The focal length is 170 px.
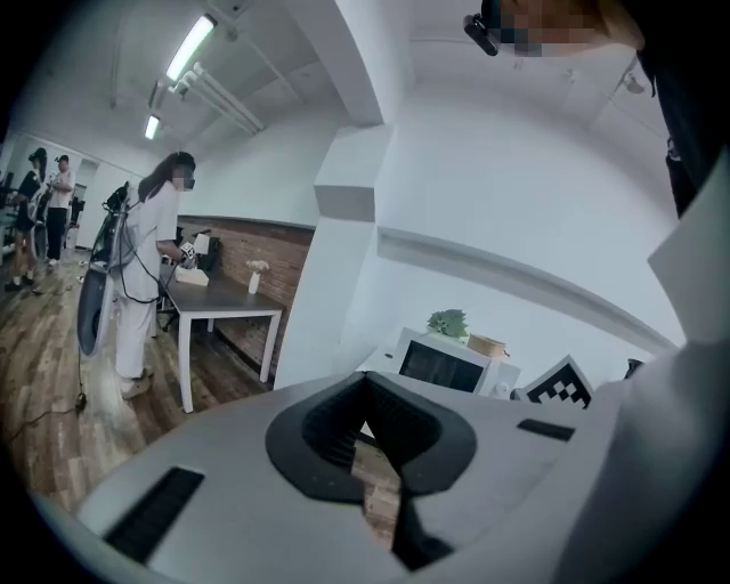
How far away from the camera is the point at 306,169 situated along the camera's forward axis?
49.96 inches

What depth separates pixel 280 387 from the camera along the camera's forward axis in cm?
111.0

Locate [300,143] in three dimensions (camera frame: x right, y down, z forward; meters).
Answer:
(-0.620, -1.469, 1.342)

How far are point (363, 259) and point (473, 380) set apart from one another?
0.777 m

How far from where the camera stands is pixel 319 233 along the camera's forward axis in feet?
3.568

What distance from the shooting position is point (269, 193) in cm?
139.5

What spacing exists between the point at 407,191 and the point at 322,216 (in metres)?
0.579

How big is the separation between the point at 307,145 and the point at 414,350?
189.6 centimetres

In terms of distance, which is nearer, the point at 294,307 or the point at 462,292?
the point at 462,292

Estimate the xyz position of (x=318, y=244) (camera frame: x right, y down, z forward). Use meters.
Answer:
(-0.288, -0.300, 1.080)

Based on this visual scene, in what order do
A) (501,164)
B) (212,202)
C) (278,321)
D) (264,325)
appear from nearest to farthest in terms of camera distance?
(501,164) < (278,321) < (264,325) < (212,202)

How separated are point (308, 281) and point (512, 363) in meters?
1.387

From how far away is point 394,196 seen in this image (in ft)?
3.175

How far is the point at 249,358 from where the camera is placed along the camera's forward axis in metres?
1.508

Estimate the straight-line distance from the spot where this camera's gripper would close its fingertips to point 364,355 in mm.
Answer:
1085

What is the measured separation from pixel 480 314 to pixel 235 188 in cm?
276.4

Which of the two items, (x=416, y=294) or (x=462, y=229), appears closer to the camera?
(x=462, y=229)

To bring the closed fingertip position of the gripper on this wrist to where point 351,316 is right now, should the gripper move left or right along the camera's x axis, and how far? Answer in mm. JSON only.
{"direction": "left", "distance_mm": 75}

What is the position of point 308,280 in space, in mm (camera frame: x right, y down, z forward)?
(-352, -68, 1080)

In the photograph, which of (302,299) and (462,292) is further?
(302,299)

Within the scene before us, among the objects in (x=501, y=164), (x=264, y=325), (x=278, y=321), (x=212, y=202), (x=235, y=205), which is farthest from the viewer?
(x=212, y=202)

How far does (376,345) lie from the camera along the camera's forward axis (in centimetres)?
110.1

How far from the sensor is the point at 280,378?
3.651 feet

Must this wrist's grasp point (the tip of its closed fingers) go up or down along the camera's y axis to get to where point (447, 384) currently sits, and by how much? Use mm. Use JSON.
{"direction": "down", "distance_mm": 275}

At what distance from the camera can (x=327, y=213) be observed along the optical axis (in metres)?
1.070

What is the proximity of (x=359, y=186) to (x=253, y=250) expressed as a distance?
4.459 feet

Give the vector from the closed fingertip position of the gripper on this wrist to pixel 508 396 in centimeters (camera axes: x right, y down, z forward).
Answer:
(45.9, 28.8, 29.2)
